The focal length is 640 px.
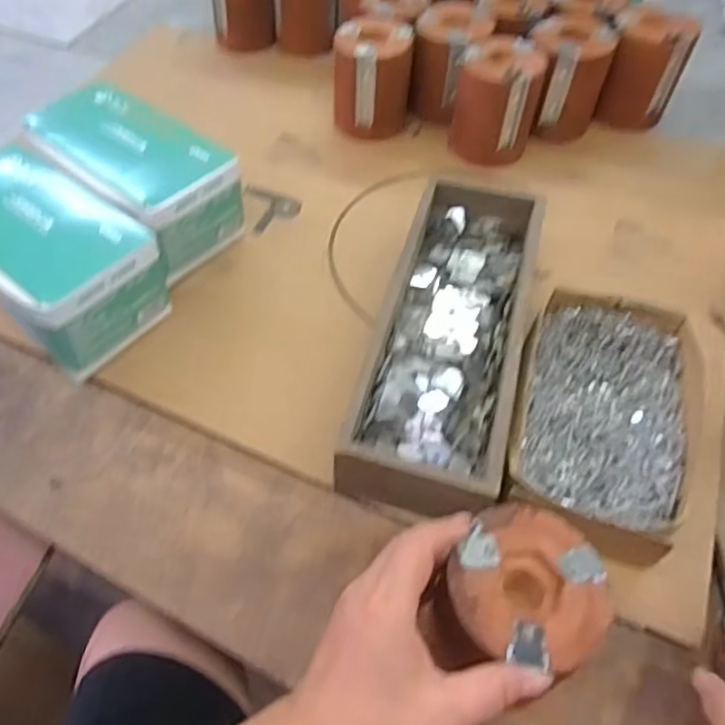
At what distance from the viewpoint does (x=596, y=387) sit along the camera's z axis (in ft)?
1.649

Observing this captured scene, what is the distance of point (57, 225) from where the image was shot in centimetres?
46.7

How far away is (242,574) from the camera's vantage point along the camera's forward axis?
0.436 metres

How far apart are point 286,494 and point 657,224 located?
42.7 centimetres

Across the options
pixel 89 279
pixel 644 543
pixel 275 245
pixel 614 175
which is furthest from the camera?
pixel 614 175

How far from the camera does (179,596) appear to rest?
0.426 metres

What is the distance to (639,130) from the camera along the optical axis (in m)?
0.707

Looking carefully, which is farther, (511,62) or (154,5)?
(154,5)

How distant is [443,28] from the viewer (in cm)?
63.1

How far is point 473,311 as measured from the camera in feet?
1.723

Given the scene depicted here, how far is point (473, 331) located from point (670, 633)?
0.226 meters

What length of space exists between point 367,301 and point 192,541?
0.240 metres

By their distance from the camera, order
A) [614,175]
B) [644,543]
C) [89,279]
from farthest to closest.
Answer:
[614,175] > [89,279] > [644,543]

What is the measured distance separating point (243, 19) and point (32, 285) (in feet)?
1.604

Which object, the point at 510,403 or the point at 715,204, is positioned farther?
the point at 715,204

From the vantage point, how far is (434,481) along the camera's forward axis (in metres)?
0.399

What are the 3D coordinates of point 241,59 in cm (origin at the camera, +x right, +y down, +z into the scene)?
(-15.8, -39.3, 78.4)

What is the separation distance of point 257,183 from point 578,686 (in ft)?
1.601

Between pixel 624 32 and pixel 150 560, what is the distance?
2.108 feet

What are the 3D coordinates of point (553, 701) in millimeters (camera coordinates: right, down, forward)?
(106, 192, 405)

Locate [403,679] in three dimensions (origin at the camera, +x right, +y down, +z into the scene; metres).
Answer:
(0.016, 0.140, 0.305)

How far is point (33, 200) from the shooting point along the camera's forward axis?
47.7 cm
